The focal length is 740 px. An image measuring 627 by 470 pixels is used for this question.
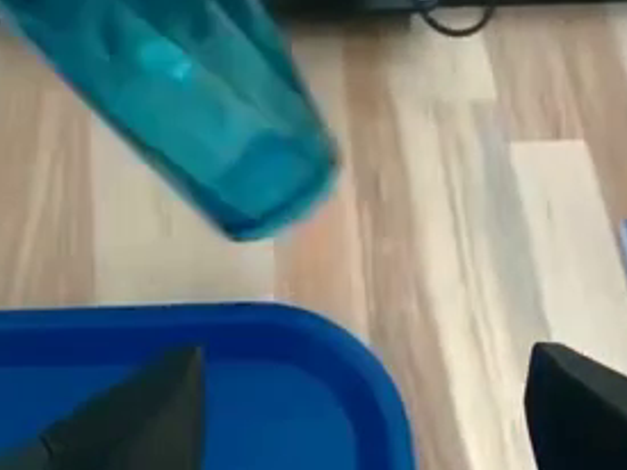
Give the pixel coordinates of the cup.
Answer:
[133,21]

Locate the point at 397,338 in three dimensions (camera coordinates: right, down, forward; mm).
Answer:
(40, 50, 355)

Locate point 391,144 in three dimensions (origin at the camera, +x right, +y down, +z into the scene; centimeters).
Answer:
(4.3, -5.0, 41.4)

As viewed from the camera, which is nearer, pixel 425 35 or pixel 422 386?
pixel 422 386

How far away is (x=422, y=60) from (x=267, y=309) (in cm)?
19.6

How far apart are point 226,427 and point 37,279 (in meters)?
0.12

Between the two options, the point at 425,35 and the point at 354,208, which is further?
the point at 425,35

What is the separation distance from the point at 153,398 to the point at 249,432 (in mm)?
256

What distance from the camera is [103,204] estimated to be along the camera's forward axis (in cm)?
39.1

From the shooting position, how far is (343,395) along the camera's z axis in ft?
1.09

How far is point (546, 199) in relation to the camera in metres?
0.40

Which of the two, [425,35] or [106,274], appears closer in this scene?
[106,274]

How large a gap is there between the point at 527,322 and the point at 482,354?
29 mm

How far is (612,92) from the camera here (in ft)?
1.43

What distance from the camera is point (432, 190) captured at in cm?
39.8

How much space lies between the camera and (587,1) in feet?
1.55

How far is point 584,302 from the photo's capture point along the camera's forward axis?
36.6cm

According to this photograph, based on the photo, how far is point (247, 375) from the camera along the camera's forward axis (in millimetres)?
343
